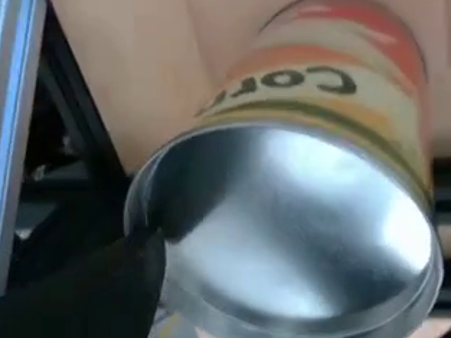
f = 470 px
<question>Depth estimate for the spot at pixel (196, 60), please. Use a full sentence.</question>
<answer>Judging by eye, the spot at pixel (196, 60) is 19.6cm from the camera.</answer>
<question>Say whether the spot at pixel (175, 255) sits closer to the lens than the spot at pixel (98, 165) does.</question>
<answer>yes</answer>
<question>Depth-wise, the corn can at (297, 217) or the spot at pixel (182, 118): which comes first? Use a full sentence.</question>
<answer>For the corn can at (297, 217) versus the spot at pixel (182, 118), closer to the camera is the corn can at (297, 217).</answer>
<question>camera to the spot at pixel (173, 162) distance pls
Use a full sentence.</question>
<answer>The distance between the camera and the spot at pixel (173, 162) comes out to 11.0cm.</answer>
